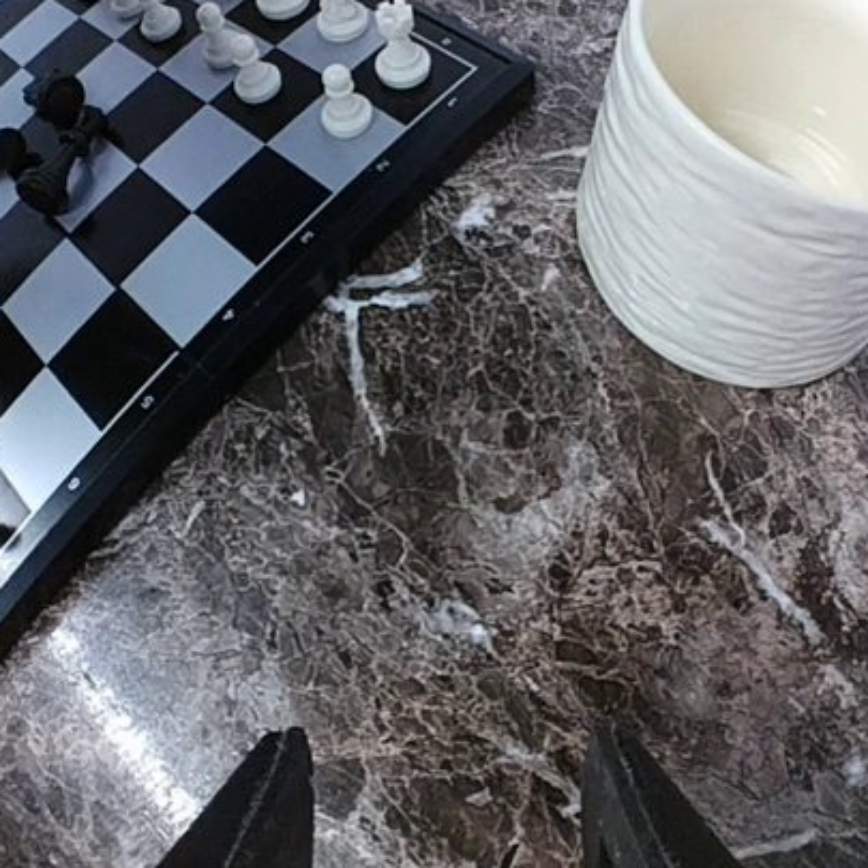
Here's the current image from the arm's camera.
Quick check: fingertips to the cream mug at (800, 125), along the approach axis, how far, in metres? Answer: 0.144
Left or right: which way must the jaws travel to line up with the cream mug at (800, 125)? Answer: right
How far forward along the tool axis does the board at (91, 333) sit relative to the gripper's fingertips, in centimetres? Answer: 12.7
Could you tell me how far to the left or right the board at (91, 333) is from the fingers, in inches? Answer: 4.2 left
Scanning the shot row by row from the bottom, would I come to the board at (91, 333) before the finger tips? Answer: no
